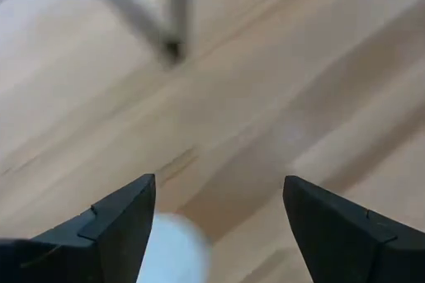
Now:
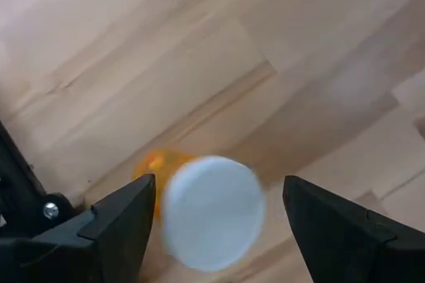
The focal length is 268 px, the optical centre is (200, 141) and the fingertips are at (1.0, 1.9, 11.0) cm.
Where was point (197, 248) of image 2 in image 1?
out of view
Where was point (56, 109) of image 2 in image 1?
[7, 188]
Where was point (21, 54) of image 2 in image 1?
out of view
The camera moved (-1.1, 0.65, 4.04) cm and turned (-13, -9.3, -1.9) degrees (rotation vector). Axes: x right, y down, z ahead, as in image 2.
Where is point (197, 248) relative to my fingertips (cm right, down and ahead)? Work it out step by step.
Same point in image 1: out of view, so can't triangulate
Depth by eye: about 10.5 cm
Right of the camera = (x - centre x) * depth / focal length = (197 - 200) * 10.5 / 268 = -0.1 cm
Down from the camera = (y - centre y) * depth / focal length = (248 - 141) * 10.5 / 268 = 4.2 cm
From the fingertips = (right, down, depth) - fingertips = (-0.1, 4.2, 10.5) - (1.0, 1.9, 11.0) = (-1.1, 2.3, -0.5) cm
Is that point where the fingertips would close? no
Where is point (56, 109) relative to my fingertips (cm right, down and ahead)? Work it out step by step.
Same point in image 1: (7, 188)
Lens distortion: small, but the parallax is too slight for a reliable depth
Depth by eye: about 20.1 cm
Right of the camera = (x - centre x) * depth / focal length = (56 - 200) * 20.1 / 268 = -10.8 cm
Down from the camera = (y - centre y) * depth / focal length = (109 - 141) * 20.1 / 268 = -2.4 cm
From the fingertips = (right, down, depth) - fingertips = (-10.8, -2.4, 20.1) - (1.0, 1.9, 11.0) = (-11.8, -4.3, 9.1) cm
Is that point where the fingertips would close? no
